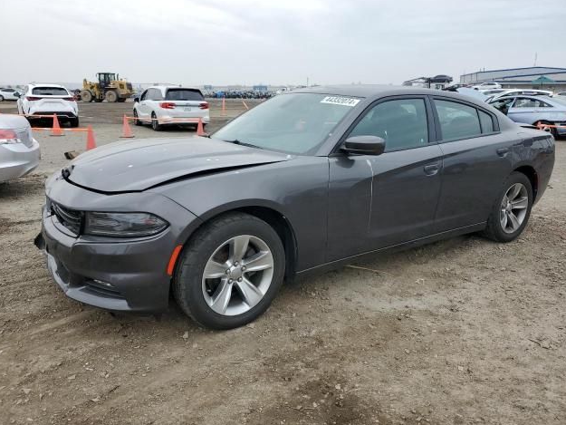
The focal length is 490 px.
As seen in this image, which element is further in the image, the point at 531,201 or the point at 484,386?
the point at 531,201

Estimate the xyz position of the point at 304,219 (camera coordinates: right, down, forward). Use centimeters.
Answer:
(15, 5, 330)

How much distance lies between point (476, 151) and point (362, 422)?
9.34 ft

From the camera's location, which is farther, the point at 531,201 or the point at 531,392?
the point at 531,201

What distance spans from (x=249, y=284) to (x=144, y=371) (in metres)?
0.83

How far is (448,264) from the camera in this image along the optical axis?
14.7 ft

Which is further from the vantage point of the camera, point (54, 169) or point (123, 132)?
point (123, 132)

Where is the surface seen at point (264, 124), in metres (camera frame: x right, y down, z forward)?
(-0.15, -0.74, 4.06)

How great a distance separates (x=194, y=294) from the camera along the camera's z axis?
291cm

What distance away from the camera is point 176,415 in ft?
7.87

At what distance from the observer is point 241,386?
2.63m

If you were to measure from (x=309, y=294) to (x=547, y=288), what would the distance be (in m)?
1.98

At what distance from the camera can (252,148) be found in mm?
3689

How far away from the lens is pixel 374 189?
360 cm

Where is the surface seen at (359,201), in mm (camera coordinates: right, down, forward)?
(553, -79, 3528)

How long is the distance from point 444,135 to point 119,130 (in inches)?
551

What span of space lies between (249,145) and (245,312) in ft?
4.32

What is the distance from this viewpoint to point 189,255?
2863 mm

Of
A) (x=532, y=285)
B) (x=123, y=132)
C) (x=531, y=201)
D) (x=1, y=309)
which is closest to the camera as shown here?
(x=1, y=309)

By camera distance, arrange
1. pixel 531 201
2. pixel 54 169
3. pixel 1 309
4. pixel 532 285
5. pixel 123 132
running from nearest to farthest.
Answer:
1. pixel 1 309
2. pixel 532 285
3. pixel 531 201
4. pixel 54 169
5. pixel 123 132

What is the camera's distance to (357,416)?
2.41m

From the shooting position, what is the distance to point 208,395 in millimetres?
2555

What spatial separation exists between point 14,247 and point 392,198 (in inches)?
137
